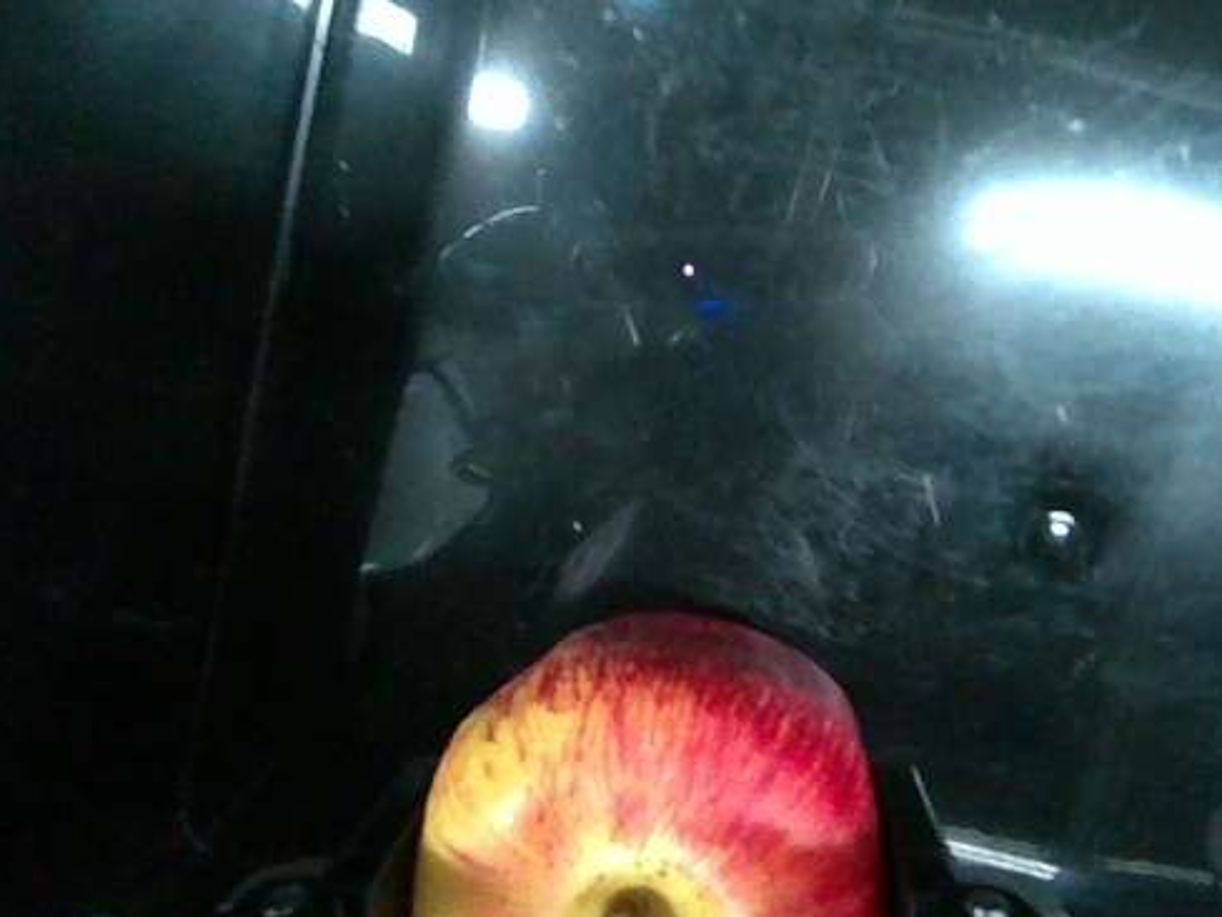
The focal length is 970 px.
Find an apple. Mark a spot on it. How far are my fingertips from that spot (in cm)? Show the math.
Where the fingertips would meet: pixel (660, 838), depth ≈ 16.4 cm
Apple: pixel (654, 850), depth ≈ 12.5 cm
Forward = object depth - fingertip depth = 12.5 - 16.4 = -3.9 cm
Right of the fingertips ≈ 0.2 cm
Down from the fingertips ≈ -1.3 cm
Straight-line distance = sqrt(forward^2 + right^2 + down^2) = sqrt((-3.9)^2 + 0.2^2 + (-1.3)^2) = 4.1 cm
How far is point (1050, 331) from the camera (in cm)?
17.0
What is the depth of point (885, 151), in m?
0.165
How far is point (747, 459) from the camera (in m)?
0.176
